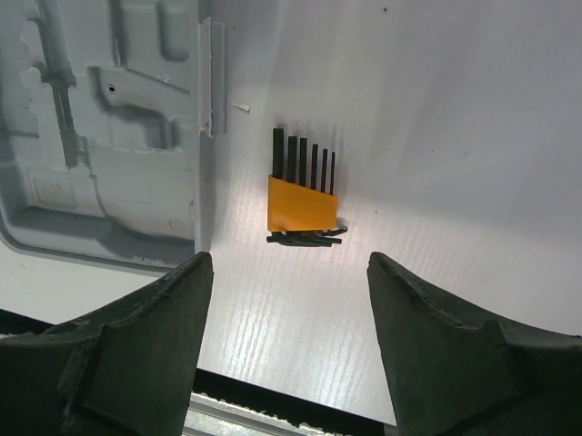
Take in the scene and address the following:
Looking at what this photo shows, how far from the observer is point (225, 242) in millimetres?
200

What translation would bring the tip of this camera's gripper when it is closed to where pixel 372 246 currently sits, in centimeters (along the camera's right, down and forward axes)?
(4.3, -0.2, 3.7)

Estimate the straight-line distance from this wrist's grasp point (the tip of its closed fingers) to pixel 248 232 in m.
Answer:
0.052

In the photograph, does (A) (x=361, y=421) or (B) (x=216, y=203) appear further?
(A) (x=361, y=421)

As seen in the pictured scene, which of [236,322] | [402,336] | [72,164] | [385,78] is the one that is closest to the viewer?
[402,336]

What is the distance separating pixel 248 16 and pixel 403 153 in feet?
0.302

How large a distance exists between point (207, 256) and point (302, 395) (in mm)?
149

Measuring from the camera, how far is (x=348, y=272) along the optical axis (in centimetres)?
19.5

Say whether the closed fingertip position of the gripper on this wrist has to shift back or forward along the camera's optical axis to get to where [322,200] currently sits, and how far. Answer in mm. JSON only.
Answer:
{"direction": "forward", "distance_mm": 21}

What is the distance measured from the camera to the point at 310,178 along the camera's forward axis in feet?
0.570

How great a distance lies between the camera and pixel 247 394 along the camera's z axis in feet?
0.807

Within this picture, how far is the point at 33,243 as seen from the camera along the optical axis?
0.196 metres

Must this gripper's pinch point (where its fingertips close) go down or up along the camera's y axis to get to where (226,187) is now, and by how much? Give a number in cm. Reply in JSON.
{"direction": "up", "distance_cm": 3.3}

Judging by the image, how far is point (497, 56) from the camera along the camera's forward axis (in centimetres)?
14.5

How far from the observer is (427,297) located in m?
0.094

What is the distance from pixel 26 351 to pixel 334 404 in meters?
0.228

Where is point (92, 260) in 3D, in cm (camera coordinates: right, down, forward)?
(-11.0, 2.3, 19.3)

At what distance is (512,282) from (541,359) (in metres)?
0.157

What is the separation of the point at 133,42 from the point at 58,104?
0.049 m

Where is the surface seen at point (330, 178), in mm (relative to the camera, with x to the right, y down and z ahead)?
(18, -19, 173)

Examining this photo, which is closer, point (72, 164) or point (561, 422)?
point (561, 422)

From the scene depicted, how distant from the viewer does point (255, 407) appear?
24.9cm

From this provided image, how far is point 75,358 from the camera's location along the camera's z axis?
5.4 centimetres

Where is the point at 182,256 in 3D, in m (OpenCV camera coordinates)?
(-0.061, 0.021, 0.193)

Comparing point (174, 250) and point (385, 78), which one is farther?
point (174, 250)

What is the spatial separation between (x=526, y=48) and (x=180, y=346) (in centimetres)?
17.1

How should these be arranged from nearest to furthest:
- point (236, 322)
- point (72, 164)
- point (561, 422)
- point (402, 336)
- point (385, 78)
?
point (561, 422), point (402, 336), point (385, 78), point (72, 164), point (236, 322)
